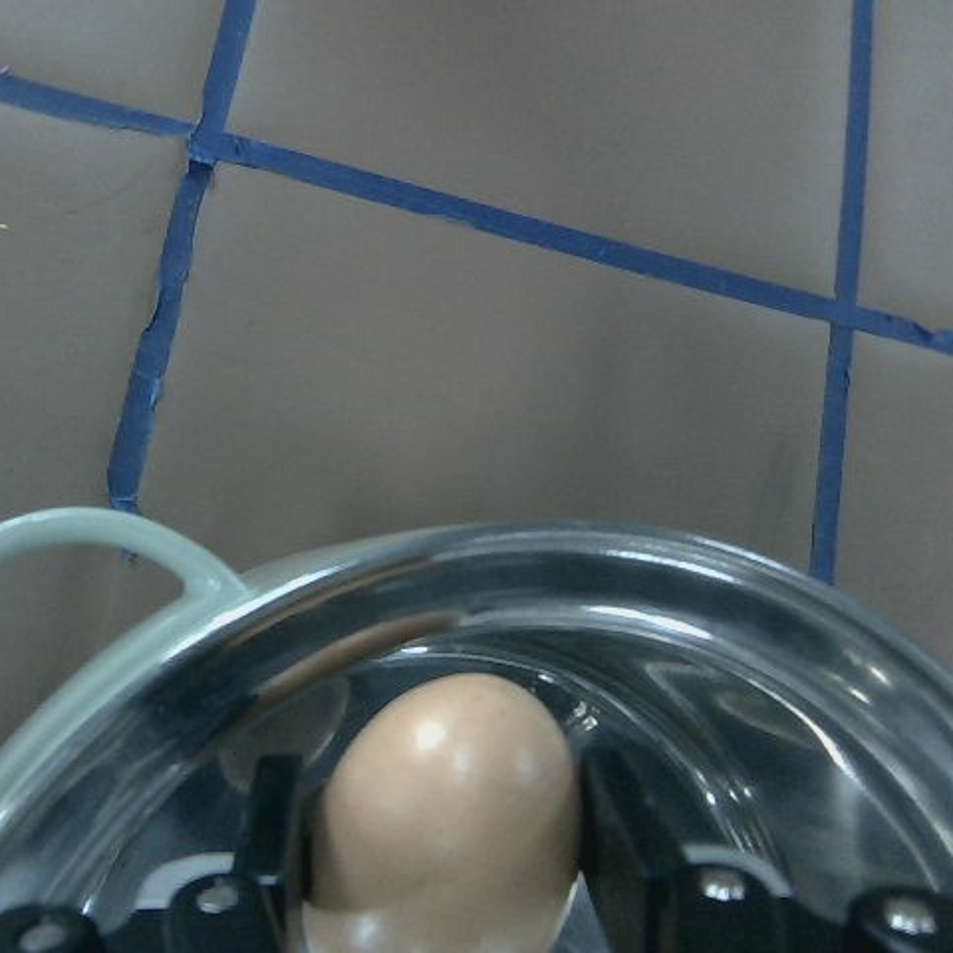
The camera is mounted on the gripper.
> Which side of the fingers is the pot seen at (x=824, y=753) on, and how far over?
8.8 cm right.
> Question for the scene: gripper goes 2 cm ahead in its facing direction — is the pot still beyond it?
Yes.
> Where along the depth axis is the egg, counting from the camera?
14.4 cm.
